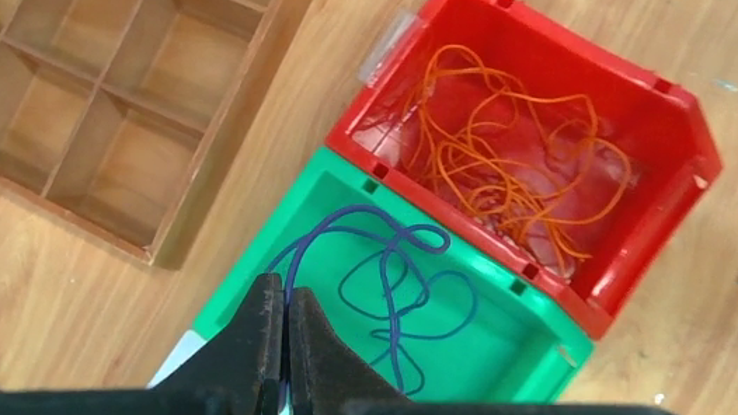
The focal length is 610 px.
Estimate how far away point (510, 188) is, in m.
0.336
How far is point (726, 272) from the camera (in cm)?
34.8
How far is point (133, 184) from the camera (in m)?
0.424
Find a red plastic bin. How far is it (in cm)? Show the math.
Position in the image: (648, 112)
Opposite edges: (398, 42), (670, 236)
Span in pixels = √((670 − 398)² + (236 − 42)²) = 334 px
Actual span ≈ 17.9 cm
Depth = focal length × actual span / span in pixels = 610 × 17.9 / 334 = 32.7 cm
